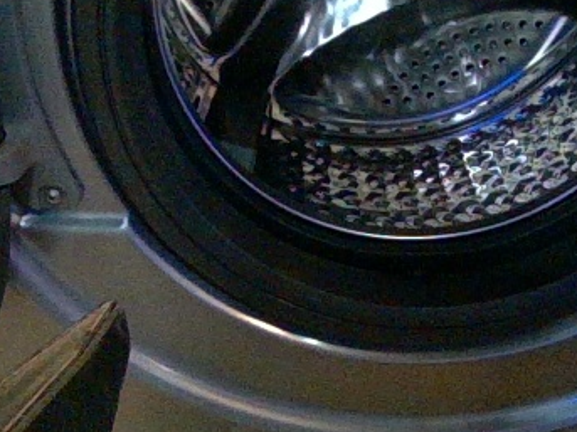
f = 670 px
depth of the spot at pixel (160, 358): 42 cm.
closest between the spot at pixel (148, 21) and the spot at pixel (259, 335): The spot at pixel (148, 21).
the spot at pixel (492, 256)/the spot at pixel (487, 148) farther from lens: The spot at pixel (487, 148).
